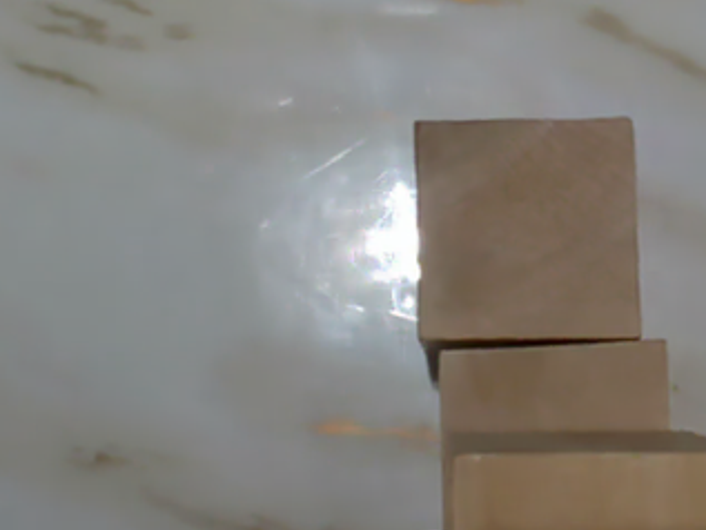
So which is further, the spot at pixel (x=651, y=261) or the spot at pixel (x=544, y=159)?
the spot at pixel (x=651, y=261)
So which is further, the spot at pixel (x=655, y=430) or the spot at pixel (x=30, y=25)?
the spot at pixel (x=30, y=25)
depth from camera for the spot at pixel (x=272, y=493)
12.4 inches
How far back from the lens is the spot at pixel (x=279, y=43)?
13.2 inches
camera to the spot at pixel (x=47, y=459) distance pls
12.7 inches
